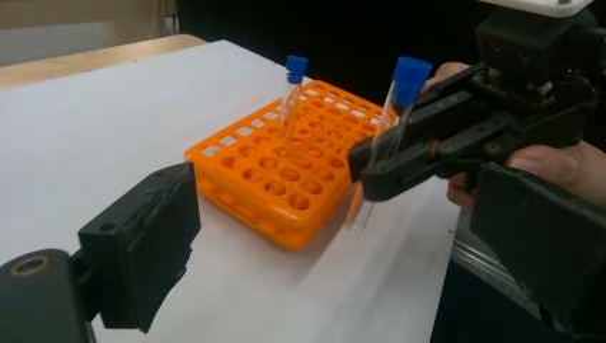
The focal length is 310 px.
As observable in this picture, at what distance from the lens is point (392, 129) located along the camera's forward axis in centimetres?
16.0

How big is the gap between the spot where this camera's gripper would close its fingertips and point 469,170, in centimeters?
9.5

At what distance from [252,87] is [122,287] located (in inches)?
17.36

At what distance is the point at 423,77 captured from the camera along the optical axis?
0.144 metres

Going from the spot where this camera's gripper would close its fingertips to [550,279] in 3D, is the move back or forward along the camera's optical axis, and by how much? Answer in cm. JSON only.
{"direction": "back", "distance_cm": 4.4}

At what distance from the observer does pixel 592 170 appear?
0.598 ft

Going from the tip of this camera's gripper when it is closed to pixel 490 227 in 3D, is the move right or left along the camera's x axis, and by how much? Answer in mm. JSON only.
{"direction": "right", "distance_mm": 42}

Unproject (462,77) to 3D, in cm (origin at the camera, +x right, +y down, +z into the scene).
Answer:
(10.3, -6.1, 20.0)

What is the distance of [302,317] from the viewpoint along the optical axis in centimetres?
22.2

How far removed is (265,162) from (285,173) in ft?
0.071

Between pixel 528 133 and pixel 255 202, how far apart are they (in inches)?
6.93

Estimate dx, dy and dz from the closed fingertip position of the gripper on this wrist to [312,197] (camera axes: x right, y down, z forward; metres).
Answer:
(-0.002, 0.019, 0.136)

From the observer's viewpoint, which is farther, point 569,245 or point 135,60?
point 135,60

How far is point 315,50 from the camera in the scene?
1.205m

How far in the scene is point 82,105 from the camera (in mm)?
357

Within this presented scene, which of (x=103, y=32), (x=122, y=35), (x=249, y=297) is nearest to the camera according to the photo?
(x=249, y=297)

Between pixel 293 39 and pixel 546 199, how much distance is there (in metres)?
1.296

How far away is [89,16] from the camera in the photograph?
4.675 feet

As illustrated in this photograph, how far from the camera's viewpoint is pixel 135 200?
0.074 metres

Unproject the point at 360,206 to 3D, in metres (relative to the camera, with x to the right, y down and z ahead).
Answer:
(0.034, 0.020, 0.180)

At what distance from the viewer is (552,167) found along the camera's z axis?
15.7cm

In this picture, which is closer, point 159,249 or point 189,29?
point 159,249

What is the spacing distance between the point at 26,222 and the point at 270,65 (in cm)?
42.5

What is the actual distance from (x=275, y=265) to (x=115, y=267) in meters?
0.196

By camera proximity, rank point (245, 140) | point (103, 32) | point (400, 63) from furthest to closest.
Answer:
point (103, 32)
point (245, 140)
point (400, 63)

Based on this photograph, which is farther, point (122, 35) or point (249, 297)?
point (122, 35)

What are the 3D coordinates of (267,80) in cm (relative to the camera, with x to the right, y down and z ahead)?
(-5.7, -14.8, 50.4)
